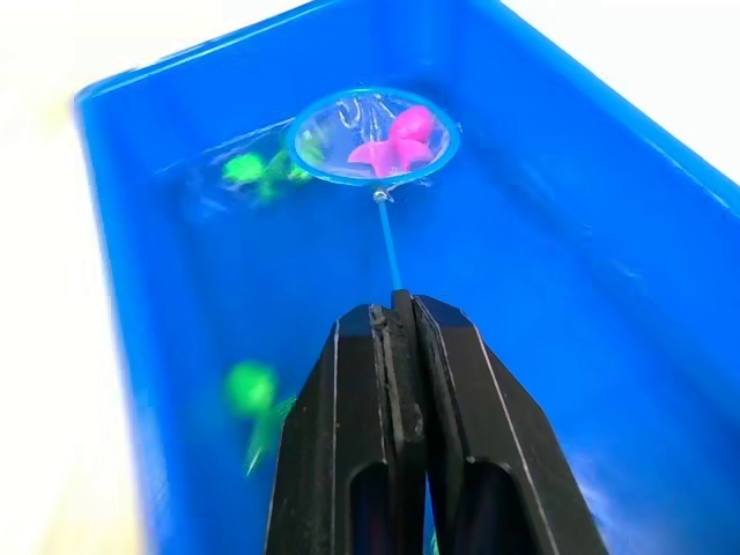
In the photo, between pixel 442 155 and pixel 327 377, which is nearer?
pixel 327 377

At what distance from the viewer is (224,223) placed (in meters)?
0.231

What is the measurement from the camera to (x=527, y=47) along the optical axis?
0.186 meters

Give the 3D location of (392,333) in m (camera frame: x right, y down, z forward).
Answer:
(0.004, 0.010, 0.077)

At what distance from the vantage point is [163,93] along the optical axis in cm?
22.5

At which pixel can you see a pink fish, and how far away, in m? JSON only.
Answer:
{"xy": [399, 138], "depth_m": 0.189}

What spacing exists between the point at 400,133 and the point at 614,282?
0.346 ft

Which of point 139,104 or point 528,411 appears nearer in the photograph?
point 528,411

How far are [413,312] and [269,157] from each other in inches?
7.43

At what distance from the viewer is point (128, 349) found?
133mm

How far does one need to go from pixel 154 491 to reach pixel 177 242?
14.0 centimetres

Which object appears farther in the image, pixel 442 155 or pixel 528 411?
pixel 442 155

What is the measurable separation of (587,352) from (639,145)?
0.075 m

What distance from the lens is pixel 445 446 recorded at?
61 millimetres

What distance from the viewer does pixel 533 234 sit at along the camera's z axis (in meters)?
0.199

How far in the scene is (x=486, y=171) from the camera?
0.221 m

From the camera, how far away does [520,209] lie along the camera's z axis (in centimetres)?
20.7

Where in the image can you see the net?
(372, 135)

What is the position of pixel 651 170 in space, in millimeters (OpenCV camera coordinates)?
(93, -34, 149)
